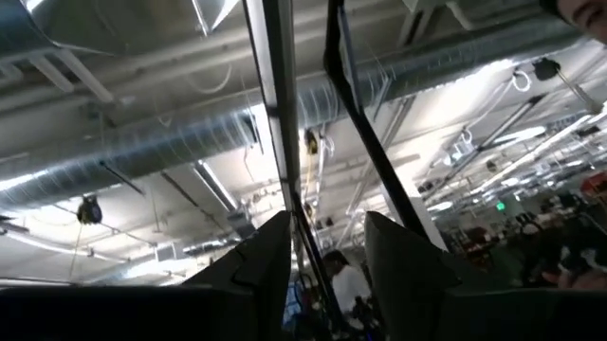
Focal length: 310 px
From where this photo was taken, how far away is the point at (232, 48)?
1. 253 cm 2. 371 cm

1.

From where this photo was taken, how far away is the point at (59, 157)?
1. 262 cm 2. 123 cm

1.

Range to the point at (316, 87)?
1. 289 cm 2. 133 cm

1.

Tell me which of the point at (229, 97) and the point at (548, 144) is more distant from the lens.
1. the point at (229, 97) 2. the point at (548, 144)

2.

